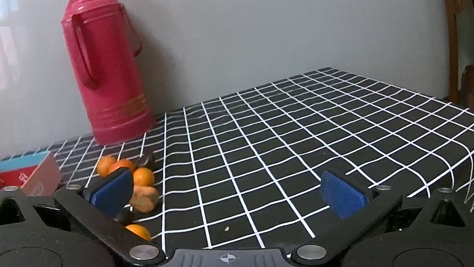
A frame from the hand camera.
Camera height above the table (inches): 7.7
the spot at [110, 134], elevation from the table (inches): 1.0
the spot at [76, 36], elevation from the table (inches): 9.3
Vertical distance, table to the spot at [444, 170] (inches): 0.0
